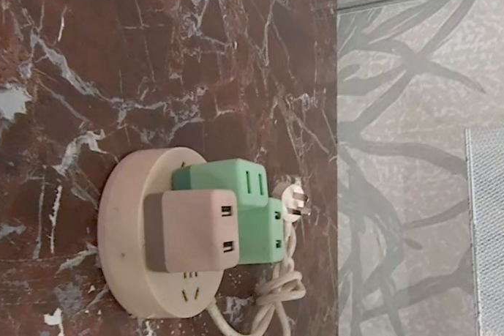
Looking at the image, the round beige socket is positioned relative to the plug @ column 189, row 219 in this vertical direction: down.
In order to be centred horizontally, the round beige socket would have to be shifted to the right.
